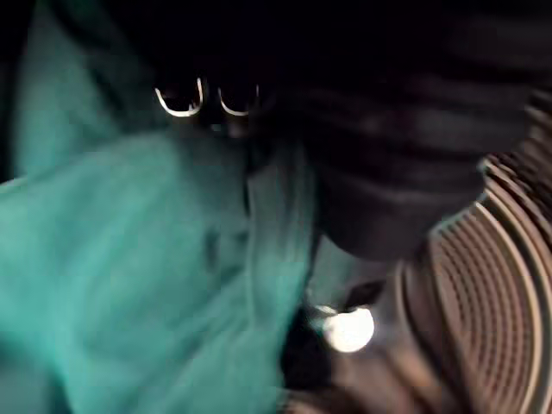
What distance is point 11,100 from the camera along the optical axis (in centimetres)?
7.7

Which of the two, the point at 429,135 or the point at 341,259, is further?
the point at 341,259

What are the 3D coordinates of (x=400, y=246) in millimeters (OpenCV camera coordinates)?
(31, 8, 68)

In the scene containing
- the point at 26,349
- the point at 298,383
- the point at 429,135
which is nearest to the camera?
the point at 429,135

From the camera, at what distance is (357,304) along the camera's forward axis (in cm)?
9.1

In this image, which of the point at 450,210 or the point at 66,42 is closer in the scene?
the point at 450,210

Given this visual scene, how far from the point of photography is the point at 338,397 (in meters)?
0.104

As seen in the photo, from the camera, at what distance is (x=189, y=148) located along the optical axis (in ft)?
0.264

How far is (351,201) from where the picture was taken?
0.064m

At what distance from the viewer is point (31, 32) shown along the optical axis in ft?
0.254

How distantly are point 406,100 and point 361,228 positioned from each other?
1.21 inches

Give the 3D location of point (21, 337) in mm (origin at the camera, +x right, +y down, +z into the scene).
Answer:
(-75, 35, 74)

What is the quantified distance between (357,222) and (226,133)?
48 mm

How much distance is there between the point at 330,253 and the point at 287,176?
0.026 metres

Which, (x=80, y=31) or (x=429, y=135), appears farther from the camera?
(x=80, y=31)

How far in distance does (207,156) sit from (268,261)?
3.8cm

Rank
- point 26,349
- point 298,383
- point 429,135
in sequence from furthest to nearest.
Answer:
point 298,383 > point 26,349 > point 429,135

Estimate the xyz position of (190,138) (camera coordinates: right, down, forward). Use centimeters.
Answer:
(-2.9, -2.4, 8.1)

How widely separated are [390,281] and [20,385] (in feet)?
0.416

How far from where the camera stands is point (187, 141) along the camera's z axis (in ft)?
0.265

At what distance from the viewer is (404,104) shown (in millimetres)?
47

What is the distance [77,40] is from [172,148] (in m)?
0.047

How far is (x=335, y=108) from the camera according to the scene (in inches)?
2.14
